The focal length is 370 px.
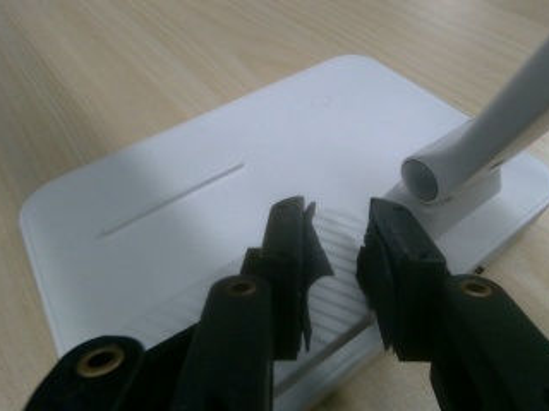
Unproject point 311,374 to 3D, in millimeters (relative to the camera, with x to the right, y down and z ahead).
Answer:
(10, 45, 100)

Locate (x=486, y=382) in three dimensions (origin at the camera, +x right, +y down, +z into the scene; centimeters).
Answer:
(2.9, 2.5, 4.9)

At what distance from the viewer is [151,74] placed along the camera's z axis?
0.708 feet

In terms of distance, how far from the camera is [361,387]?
0.110 metres

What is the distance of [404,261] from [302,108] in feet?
0.370

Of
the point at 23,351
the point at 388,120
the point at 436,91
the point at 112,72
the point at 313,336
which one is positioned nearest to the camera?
the point at 313,336

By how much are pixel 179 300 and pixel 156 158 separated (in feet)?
0.215

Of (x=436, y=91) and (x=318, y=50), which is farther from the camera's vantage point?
(x=318, y=50)

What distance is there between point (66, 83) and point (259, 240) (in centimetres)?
16.3

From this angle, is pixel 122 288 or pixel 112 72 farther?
pixel 112 72

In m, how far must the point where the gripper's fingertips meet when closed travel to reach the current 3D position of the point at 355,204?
0.025

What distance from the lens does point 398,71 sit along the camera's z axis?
205mm

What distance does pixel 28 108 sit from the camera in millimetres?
204

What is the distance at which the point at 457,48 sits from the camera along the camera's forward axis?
21.7 cm

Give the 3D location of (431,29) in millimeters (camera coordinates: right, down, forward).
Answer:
(100, -113, 230)

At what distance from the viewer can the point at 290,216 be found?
92mm

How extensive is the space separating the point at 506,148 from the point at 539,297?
2.99 inches

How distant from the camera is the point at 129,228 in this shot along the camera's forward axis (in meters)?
0.134

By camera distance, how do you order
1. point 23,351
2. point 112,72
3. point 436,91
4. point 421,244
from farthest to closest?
1. point 112,72
2. point 436,91
3. point 23,351
4. point 421,244

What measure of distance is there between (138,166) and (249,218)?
0.053 meters

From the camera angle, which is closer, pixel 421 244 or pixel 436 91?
pixel 421 244

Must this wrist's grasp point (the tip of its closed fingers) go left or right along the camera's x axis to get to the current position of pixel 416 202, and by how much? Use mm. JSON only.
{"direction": "right", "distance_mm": 25}

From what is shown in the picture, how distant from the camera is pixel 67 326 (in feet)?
0.374

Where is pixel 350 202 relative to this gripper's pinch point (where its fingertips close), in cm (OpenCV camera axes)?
(1.0, -0.8, 2.2)

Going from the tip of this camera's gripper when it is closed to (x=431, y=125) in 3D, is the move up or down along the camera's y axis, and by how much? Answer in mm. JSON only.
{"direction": "up", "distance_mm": 41}

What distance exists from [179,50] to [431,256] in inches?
8.21

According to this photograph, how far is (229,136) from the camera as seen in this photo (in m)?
0.161
